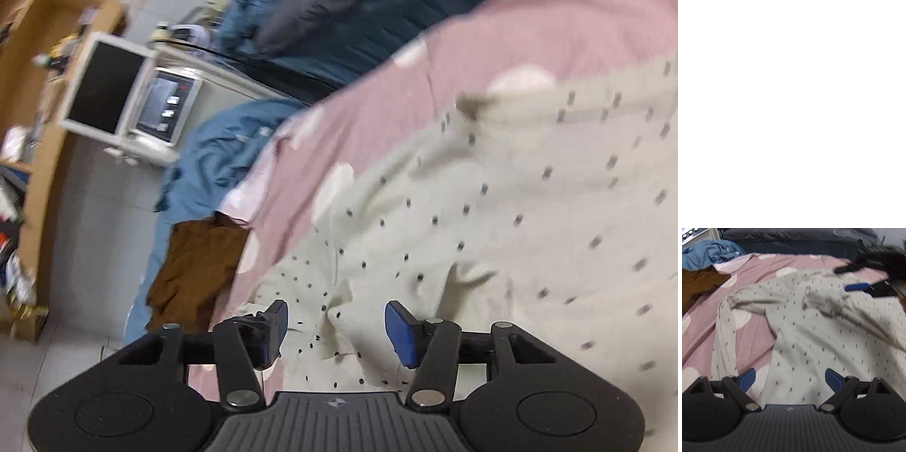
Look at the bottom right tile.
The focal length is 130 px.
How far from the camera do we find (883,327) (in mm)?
277

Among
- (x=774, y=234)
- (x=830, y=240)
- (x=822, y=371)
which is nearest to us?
(x=822, y=371)

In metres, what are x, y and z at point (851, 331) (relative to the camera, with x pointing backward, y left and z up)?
(-0.271, -0.132, 0.020)

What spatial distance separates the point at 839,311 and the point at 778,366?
190 mm

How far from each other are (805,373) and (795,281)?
255 millimetres

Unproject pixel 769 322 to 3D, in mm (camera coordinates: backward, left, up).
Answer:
(-273, 53, 37)

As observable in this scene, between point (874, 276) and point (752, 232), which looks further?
point (752, 232)

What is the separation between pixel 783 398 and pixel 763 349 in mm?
103

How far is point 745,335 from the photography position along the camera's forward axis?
0.259 metres

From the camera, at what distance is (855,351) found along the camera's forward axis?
0.250m

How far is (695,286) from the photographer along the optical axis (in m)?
0.294

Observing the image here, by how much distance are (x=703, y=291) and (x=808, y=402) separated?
15.47 inches

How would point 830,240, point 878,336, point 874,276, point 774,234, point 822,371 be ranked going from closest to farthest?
point 822,371 → point 878,336 → point 874,276 → point 830,240 → point 774,234

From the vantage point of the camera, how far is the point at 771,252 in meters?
0.871

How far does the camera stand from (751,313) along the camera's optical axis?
0.285 meters

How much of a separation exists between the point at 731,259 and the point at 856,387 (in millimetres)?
608

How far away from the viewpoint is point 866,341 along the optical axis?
0.263m

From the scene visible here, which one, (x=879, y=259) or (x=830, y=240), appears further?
(x=830, y=240)

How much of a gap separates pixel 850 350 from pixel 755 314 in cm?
22.8

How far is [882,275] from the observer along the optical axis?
0.402 meters

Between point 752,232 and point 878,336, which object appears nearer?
point 878,336

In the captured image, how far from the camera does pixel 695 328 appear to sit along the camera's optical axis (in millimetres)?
257

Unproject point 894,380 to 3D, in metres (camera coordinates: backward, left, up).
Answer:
(-0.219, -0.237, -0.095)
